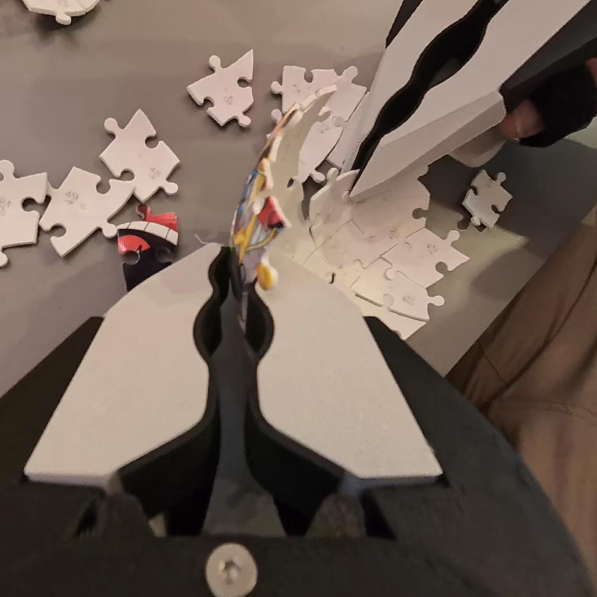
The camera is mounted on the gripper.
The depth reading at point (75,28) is 0.163 metres.
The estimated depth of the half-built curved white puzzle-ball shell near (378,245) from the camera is 0.212 metres.
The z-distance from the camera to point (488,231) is 0.257 metres.
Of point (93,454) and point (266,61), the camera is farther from point (266,61).
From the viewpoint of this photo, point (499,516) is 0.065 metres away.
